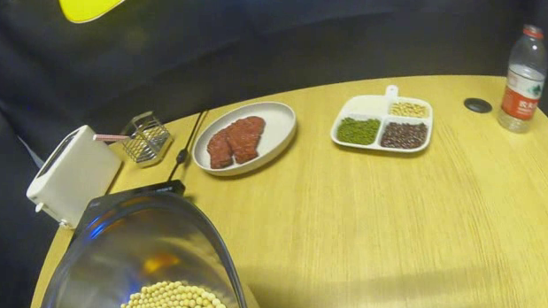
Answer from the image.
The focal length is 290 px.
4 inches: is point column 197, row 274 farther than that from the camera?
yes
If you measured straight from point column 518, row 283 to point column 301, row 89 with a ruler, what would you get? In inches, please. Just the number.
24.2
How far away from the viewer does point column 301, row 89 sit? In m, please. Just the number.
0.674
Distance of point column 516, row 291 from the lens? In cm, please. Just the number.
17.8
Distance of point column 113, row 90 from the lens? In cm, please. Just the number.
71.2
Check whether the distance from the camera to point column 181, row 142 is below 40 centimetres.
no
